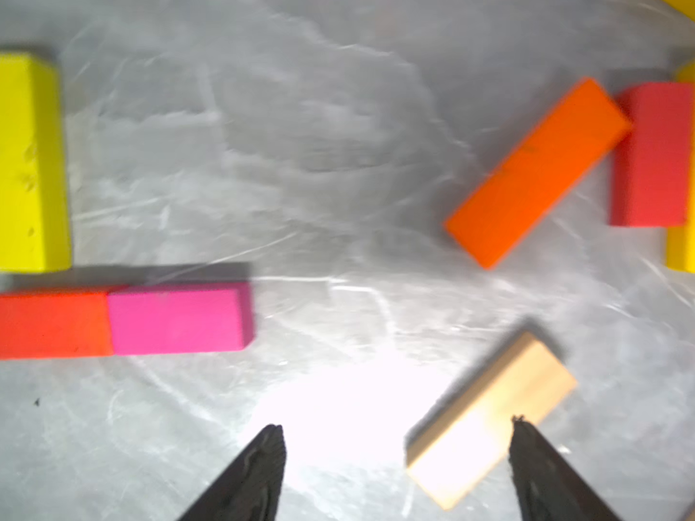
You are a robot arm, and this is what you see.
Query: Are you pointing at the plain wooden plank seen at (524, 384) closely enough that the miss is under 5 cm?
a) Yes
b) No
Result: b
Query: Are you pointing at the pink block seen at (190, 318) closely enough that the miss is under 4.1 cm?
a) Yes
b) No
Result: b
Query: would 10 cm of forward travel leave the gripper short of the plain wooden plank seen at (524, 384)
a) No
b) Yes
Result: a
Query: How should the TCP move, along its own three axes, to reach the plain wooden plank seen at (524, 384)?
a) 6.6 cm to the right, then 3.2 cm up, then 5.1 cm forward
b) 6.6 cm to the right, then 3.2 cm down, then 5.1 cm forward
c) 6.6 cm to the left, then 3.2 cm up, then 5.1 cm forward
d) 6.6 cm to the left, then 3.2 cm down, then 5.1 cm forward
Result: b
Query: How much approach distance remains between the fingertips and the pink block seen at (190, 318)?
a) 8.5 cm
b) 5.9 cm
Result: b
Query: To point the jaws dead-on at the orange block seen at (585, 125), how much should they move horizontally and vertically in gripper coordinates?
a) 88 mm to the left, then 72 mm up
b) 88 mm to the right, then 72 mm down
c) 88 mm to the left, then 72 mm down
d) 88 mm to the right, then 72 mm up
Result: d
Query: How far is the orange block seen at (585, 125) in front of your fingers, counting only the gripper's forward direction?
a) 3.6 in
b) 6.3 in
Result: a
